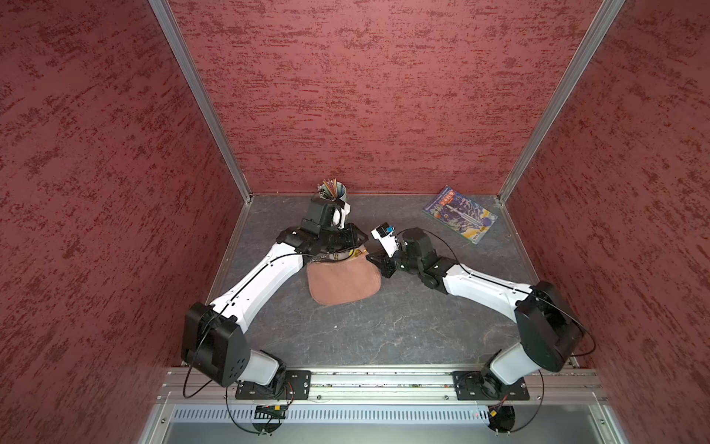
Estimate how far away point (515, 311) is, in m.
0.461
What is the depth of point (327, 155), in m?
1.101
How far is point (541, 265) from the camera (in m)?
1.012
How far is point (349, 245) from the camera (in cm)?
70.1
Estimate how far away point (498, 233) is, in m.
1.103
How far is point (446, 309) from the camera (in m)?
0.902
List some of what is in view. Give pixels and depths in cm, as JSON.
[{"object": "colourful comic book", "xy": [448, 206], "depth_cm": 118.6}]
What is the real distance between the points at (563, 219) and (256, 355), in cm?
100.3
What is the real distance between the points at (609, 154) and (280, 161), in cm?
110.5
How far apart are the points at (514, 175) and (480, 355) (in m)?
0.751
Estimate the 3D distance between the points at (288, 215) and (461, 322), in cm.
78.9
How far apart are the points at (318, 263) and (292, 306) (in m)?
0.165
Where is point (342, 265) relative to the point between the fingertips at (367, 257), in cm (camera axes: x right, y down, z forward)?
-8.3, 3.0, 3.2
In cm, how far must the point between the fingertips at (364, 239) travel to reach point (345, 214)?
10.2
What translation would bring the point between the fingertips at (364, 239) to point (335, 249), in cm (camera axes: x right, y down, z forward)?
-7.4, 1.8, -10.2
